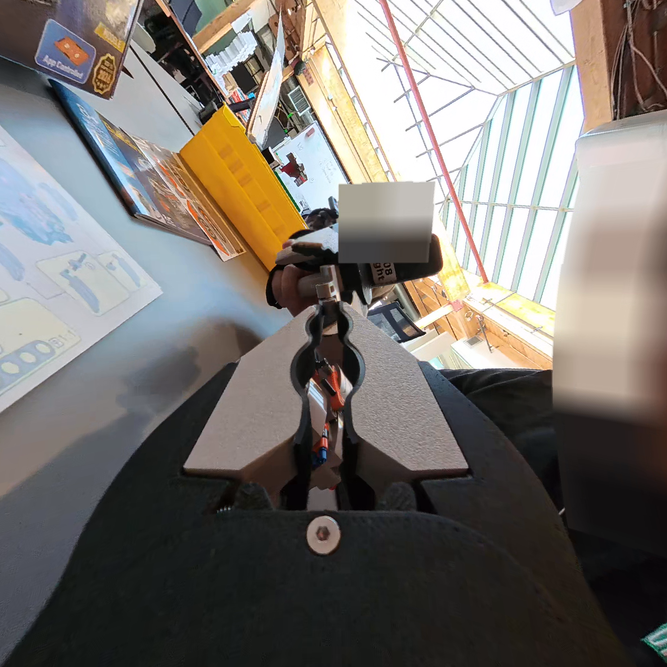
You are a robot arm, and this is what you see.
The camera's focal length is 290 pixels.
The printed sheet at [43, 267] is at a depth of 135 millimetres.
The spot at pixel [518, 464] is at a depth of 65 millimetres.
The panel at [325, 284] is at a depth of 157 millimetres.
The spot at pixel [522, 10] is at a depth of 3557 millimetres.
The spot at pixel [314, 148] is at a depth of 3547 millimetres.
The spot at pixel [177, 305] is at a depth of 220 millimetres.
